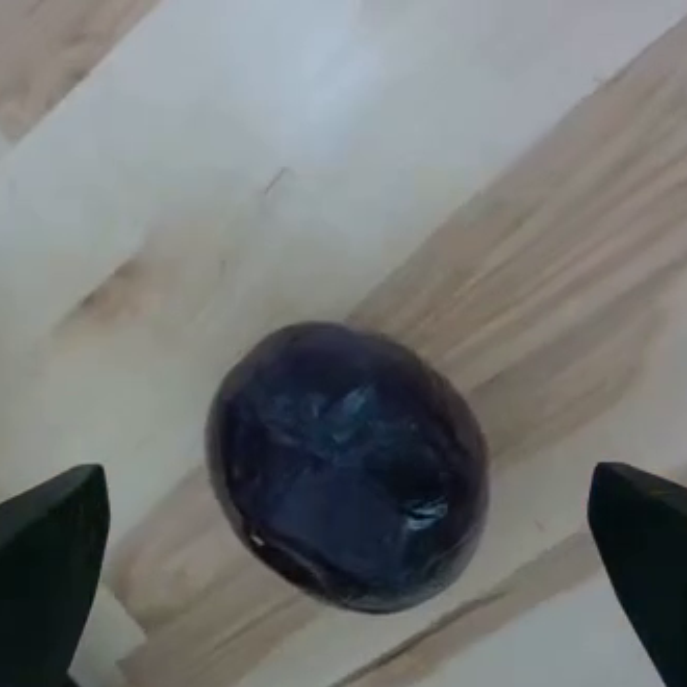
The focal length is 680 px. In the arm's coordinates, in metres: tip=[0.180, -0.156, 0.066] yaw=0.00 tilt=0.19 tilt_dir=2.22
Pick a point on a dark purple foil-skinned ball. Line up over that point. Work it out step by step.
Dark purple foil-skinned ball: pixel (390, 475)
Going straight down, the gripper lands at: (356, 428)
Gap right in the image ≈ 0.008 m
Gap up in the image ≈ -0.010 m
Image right, in the arm's axes = (cos(yaw), sin(yaw)) = (cos(0.00), sin(0.00)) = (1.000, 0.000)
Image up, in the arm's axes = (-sin(yaw), cos(yaw)) = (0.000, 1.000)
Move = gap right * image right + gap up * image up = 0.008 * (1.000, 0.000) + (-0.010) * (0.000, 1.000) = (0.008, -0.010) m
Goal = tip + move = (0.180, -0.156) + (0.008, -0.010) = (0.188, -0.166) m
Length of the move = sqrt(0.008^2 + (-0.010)^2) = 0.013 m
Already lined up (within 0.02 m)? 0.013 < 0.02, so yes
